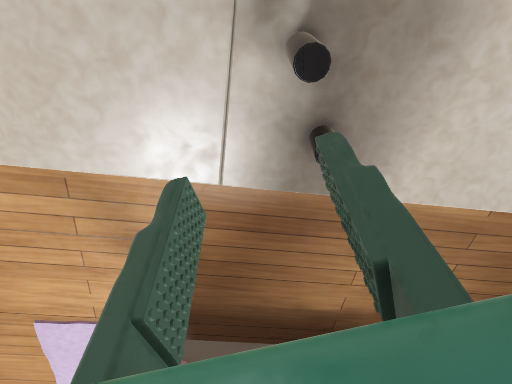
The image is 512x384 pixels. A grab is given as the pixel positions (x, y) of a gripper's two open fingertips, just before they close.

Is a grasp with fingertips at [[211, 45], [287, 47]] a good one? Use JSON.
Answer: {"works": false, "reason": "finger_hits_object"}

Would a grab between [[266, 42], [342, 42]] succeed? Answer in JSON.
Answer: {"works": true}

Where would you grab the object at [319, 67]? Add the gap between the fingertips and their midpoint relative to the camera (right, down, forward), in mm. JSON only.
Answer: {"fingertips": [[277, 77], [331, 25]], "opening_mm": 43, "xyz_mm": [29, -86, 199]}

